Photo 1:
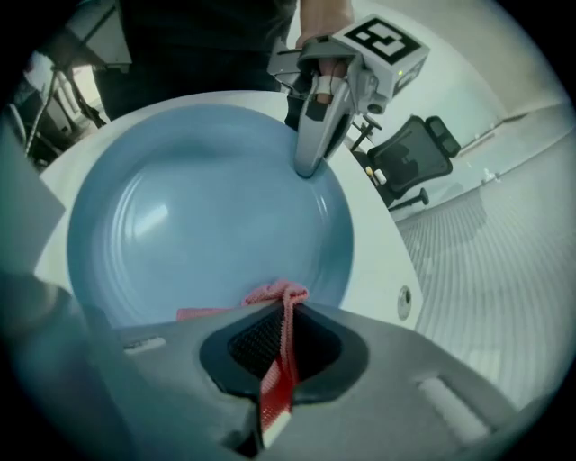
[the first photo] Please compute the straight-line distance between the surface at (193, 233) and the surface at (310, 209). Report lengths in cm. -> 12.1
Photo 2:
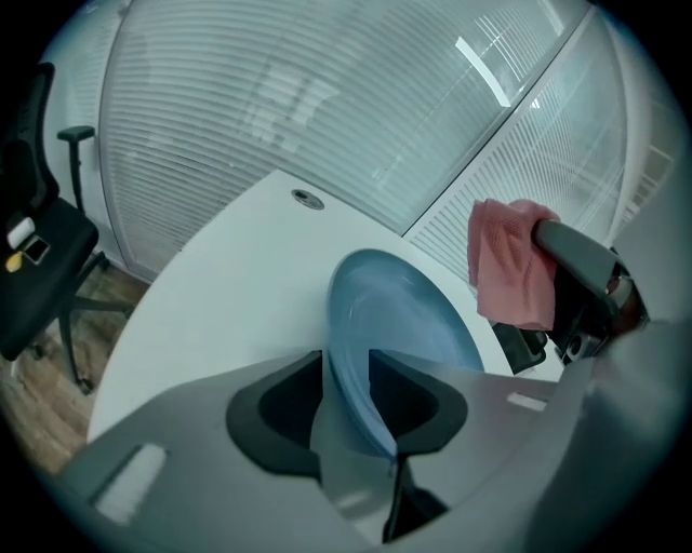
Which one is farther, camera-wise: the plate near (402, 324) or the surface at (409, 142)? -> surface at (409, 142)
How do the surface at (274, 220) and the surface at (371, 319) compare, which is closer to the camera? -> surface at (371, 319)
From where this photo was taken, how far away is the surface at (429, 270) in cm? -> 41.0
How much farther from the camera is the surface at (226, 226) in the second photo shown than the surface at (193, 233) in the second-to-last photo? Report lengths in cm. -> 2.6
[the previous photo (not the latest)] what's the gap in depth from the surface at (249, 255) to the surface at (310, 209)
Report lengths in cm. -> 2.2
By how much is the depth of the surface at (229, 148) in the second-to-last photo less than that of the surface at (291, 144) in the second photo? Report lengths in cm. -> 16.0
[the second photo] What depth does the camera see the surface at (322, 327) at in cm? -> 13.6
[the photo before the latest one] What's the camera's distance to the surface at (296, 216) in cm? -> 14.5
